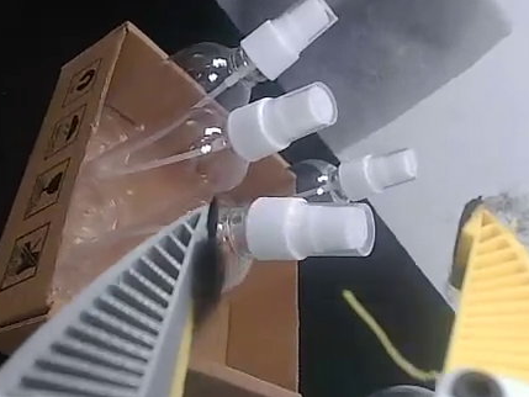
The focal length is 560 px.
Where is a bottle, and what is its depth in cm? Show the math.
Pixel: (323, 183)
Edge pixels: (296, 184), (415, 171)
Size in the image = sqrt((415 - 296)**2 + (184 - 171)**2) = 120 px
Actual size ~ 6.6 cm
Distance = focal length * actual size / size in the image = 560 * 6.6 / 120 = 30.8 cm
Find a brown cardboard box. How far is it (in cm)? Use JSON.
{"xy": [243, 359], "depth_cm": 31.8}
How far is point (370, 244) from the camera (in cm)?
19.6
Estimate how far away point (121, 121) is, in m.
0.319
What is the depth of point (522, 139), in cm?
80.8
